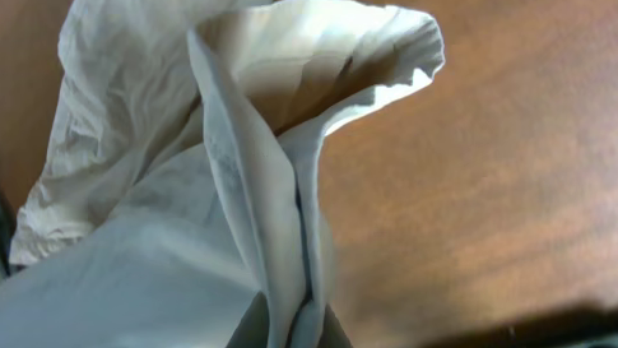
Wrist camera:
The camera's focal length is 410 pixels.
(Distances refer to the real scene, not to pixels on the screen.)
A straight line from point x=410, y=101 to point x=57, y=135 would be 42 cm long.
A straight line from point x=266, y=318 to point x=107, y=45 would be 44 cm long.
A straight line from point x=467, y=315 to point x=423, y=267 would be 6 cm long.
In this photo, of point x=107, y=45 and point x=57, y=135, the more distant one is point x=57, y=135.
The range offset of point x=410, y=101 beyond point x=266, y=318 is 29 cm.
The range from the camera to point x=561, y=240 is 35 cm.
